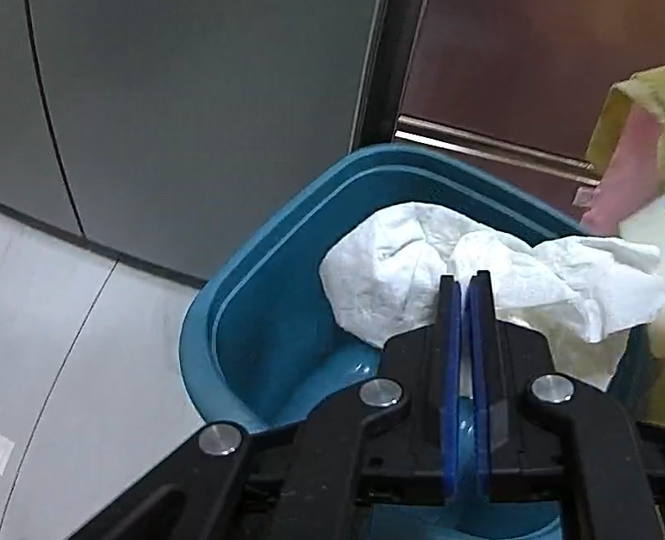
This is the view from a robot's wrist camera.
Is the surface at (552, 60) nearer to the camera than the surface at (246, 454), or the other way round?
The surface at (246, 454).

Calculate the distance from the surface at (260, 251) to the surface at (537, 346).
16.9 cm.

How far are the surface at (552, 60) and the surface at (246, 454) from each other?
63.2 cm.

Is the surface at (273, 107) nearer the camera than the surface at (260, 251) is? True or false?
False.

Can you see whether the surface at (220, 147) or the surface at (259, 495) is farther from the camera?
The surface at (220, 147).

